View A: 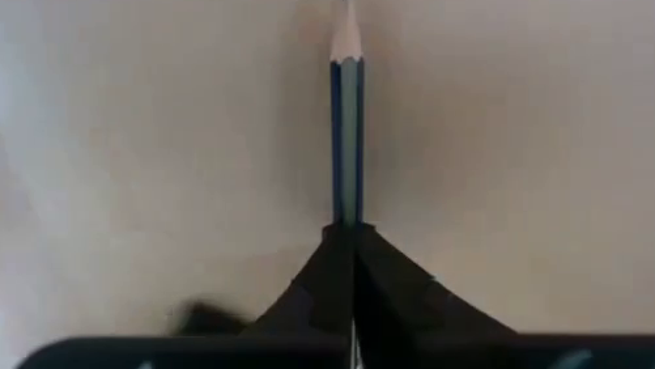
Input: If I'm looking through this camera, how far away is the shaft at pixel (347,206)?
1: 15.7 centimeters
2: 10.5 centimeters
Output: 2
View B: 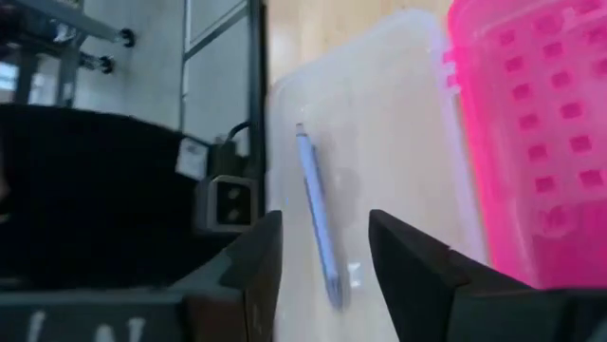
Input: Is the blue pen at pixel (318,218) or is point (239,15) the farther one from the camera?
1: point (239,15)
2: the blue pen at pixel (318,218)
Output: 1
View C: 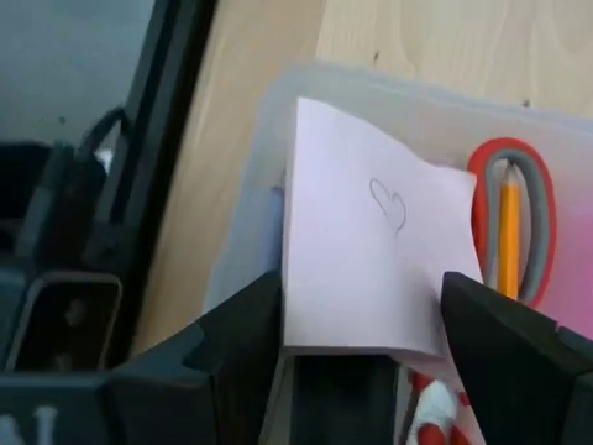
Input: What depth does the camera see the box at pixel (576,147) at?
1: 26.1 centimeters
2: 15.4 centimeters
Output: 2
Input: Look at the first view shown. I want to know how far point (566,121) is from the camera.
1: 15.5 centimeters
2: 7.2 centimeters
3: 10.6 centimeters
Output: 3
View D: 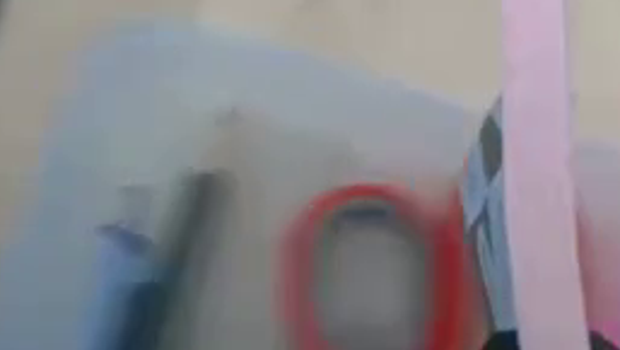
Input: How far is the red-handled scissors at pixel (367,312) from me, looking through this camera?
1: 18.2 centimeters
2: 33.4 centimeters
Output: 1
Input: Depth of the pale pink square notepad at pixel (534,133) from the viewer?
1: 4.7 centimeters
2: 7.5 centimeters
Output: 2
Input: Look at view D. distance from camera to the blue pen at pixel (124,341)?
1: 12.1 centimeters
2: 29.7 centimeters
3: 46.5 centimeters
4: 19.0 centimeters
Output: 4
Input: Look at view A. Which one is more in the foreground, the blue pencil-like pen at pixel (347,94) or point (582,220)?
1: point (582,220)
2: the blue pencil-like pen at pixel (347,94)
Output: 2
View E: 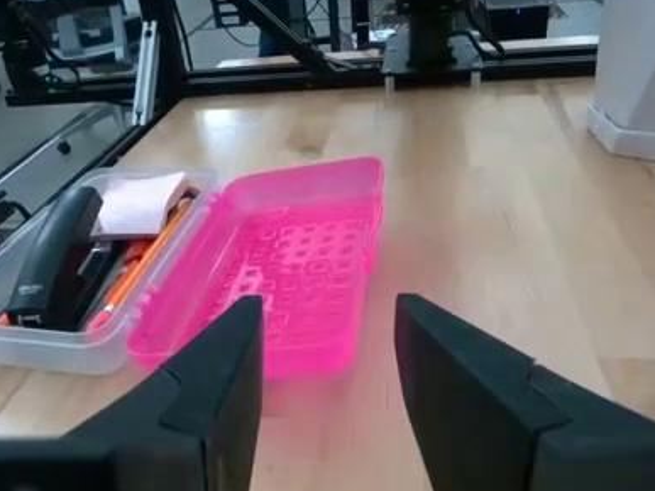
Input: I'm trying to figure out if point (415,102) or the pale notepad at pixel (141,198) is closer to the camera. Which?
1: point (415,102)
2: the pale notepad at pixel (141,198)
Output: 2
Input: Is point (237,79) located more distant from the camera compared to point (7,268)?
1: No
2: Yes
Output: 2
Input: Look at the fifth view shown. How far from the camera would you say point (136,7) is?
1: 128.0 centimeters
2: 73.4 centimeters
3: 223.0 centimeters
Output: 2
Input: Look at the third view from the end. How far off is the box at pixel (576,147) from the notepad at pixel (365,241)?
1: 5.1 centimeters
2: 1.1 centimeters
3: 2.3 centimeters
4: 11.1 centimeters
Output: 4
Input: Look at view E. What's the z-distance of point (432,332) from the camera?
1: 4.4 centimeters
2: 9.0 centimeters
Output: 2
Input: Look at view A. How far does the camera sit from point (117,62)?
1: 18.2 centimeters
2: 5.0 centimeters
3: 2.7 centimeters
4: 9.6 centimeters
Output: 4
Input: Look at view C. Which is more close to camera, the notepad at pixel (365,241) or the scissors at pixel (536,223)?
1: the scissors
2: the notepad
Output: 2
